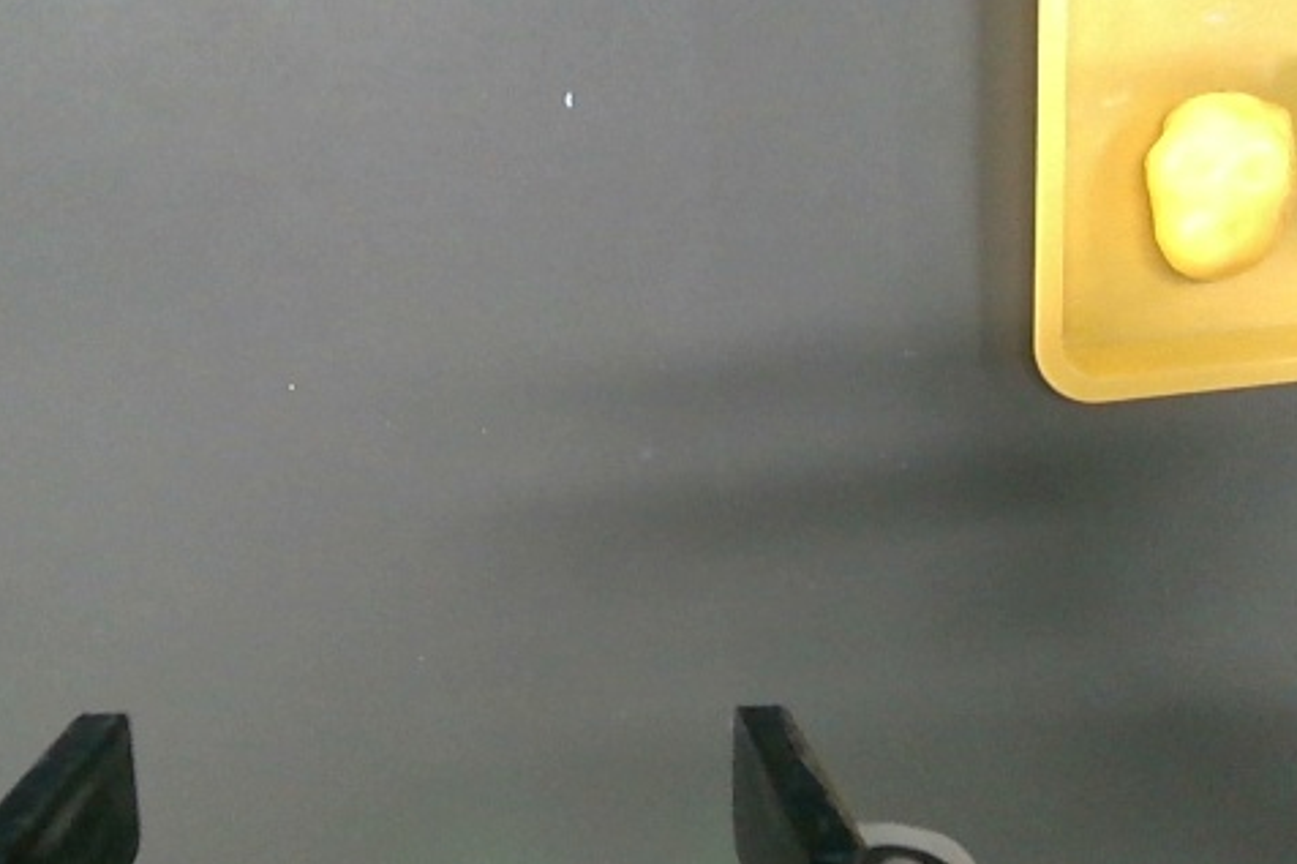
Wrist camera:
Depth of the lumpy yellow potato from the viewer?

around 20.3 in

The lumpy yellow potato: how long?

around 3.6 in

